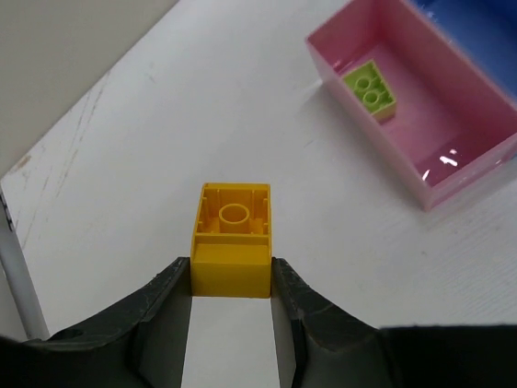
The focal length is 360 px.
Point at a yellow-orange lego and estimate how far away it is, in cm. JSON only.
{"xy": [232, 239], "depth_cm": 14.4}
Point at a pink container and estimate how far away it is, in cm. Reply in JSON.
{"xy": [456, 128], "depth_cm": 30.3}
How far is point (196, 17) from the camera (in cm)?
44.1
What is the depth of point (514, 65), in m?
0.293
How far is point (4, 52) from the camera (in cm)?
41.0
